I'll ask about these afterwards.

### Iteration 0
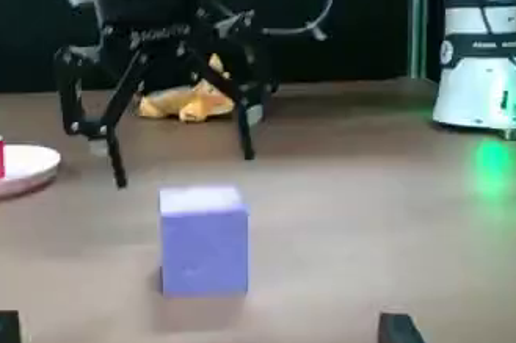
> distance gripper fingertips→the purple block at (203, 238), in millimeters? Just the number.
261

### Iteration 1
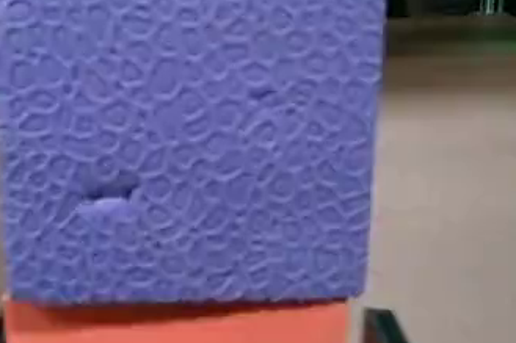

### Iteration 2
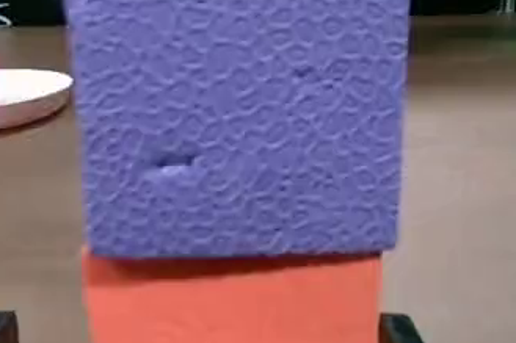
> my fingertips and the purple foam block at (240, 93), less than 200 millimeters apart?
Yes.

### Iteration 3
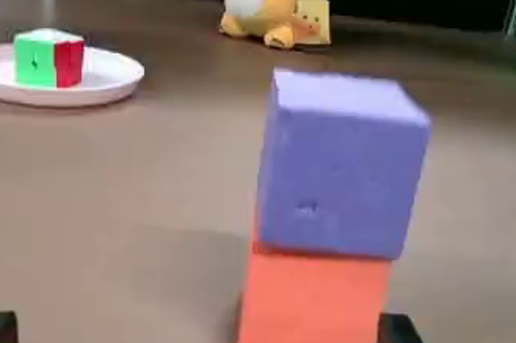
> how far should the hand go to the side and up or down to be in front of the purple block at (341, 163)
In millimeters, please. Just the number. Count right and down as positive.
[48, -24]
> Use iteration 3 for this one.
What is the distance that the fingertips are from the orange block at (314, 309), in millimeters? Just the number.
119
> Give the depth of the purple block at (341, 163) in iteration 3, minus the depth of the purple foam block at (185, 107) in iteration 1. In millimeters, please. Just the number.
144
